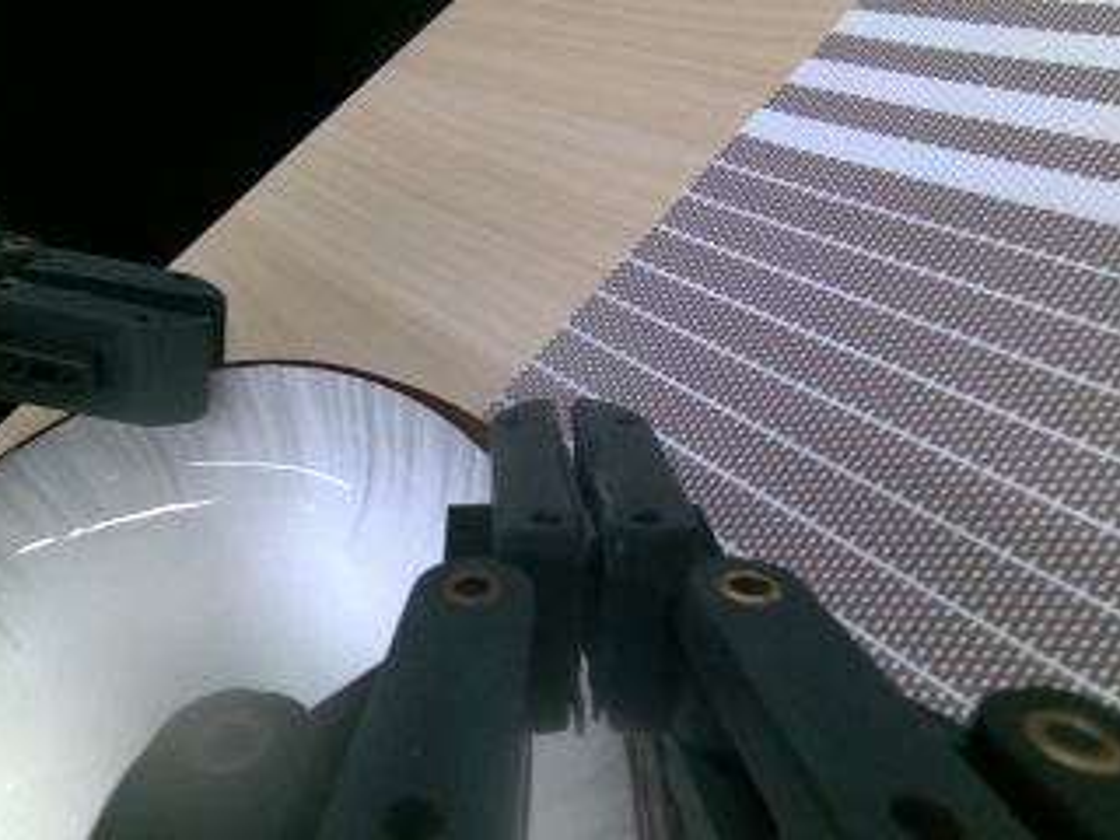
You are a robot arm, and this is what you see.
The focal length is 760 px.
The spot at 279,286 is 0 mm above the table.
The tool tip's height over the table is 52 mm.
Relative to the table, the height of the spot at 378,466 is 24 mm.
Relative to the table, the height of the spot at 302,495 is 20 mm.
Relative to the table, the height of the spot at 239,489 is 24 mm.
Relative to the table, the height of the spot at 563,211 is 0 mm.
